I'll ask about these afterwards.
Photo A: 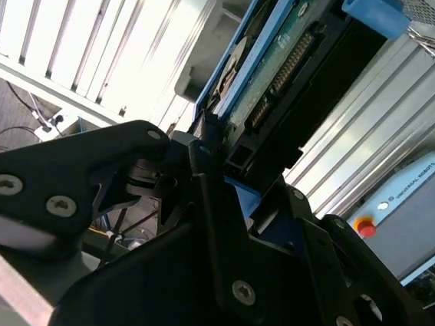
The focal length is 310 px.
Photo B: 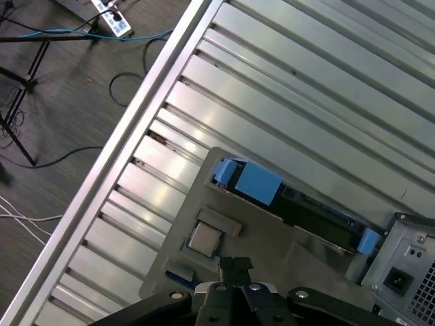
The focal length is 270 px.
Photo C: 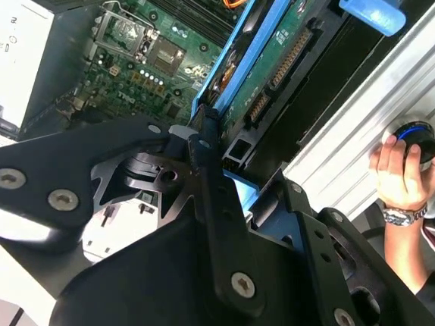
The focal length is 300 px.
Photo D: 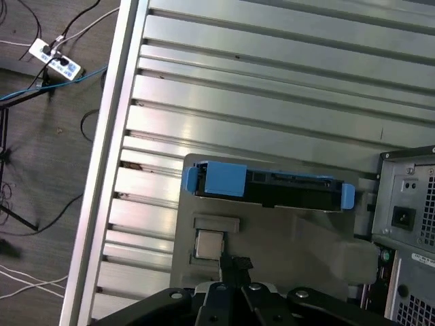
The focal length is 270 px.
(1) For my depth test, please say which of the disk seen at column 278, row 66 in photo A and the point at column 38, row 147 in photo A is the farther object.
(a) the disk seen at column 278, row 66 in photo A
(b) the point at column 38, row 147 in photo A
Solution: a
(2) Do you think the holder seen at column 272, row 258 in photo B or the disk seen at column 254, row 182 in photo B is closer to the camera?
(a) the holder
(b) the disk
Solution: b
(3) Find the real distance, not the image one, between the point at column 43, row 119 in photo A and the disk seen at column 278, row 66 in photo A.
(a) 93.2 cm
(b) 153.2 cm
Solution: b
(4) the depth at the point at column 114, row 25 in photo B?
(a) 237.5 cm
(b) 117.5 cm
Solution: b
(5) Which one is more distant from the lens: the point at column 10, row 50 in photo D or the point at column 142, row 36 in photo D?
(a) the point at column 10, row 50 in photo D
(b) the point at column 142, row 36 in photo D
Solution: a
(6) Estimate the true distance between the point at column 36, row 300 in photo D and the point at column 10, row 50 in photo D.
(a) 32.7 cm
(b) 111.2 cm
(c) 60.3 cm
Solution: b
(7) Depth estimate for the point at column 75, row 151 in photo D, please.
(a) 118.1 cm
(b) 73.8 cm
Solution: a
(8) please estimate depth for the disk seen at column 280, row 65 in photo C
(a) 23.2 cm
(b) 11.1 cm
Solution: b
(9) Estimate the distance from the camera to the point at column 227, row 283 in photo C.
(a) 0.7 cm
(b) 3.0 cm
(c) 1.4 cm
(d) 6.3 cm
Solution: d
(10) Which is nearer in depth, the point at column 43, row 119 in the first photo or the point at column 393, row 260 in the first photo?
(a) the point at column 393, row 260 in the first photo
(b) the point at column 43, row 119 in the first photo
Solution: a
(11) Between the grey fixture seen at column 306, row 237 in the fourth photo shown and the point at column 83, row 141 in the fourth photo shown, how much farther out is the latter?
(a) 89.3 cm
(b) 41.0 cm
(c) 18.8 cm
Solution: a
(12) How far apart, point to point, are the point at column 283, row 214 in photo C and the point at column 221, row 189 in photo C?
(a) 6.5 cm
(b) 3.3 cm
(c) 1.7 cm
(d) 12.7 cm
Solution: b
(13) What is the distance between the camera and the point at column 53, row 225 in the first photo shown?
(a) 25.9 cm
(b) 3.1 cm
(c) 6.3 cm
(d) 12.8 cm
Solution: c
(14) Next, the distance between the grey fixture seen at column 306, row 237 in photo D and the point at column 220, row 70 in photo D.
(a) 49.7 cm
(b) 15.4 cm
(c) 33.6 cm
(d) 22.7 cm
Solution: d
